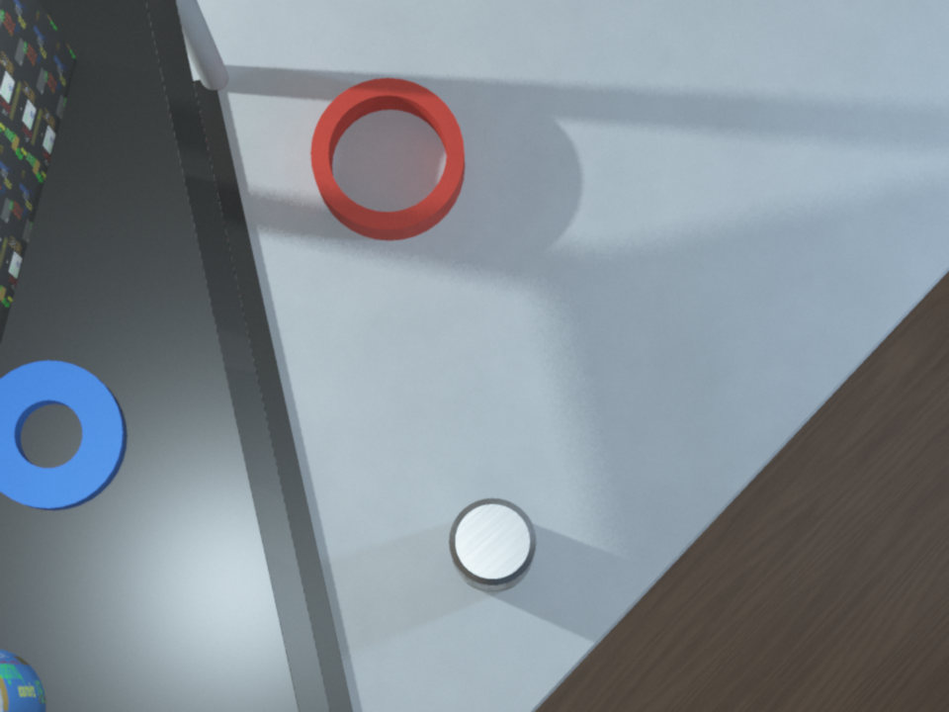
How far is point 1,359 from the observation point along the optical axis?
55.81 inches

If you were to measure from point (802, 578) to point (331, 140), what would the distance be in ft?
2.598

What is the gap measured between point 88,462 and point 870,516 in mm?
1275

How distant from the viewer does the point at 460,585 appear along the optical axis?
1.937 meters

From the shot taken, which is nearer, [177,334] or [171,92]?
[177,334]

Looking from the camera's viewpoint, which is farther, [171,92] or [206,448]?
[171,92]

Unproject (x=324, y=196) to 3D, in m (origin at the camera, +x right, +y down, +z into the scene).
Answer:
(-0.096, -0.103, 1.918)

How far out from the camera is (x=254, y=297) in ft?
6.410

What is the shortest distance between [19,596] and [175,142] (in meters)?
0.228

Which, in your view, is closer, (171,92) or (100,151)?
(100,151)

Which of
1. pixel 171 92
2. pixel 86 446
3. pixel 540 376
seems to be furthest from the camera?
pixel 540 376

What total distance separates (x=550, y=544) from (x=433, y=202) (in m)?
0.235

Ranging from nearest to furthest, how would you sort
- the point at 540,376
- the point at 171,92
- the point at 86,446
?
the point at 86,446
the point at 171,92
the point at 540,376

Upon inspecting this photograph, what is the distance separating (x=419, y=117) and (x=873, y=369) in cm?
72.9

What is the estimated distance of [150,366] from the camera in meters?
1.417

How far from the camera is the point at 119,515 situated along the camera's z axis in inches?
55.47

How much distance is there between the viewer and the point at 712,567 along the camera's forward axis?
8.367 feet

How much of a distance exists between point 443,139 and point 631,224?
0.136m

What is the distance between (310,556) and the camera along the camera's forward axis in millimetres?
1935

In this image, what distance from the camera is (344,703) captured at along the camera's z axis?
192.4 cm

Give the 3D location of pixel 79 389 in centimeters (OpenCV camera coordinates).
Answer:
(-18.5, 1.5, 139.7)

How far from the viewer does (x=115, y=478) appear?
4.629ft

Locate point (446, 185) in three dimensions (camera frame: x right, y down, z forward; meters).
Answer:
(-0.018, -0.110, 1.918)
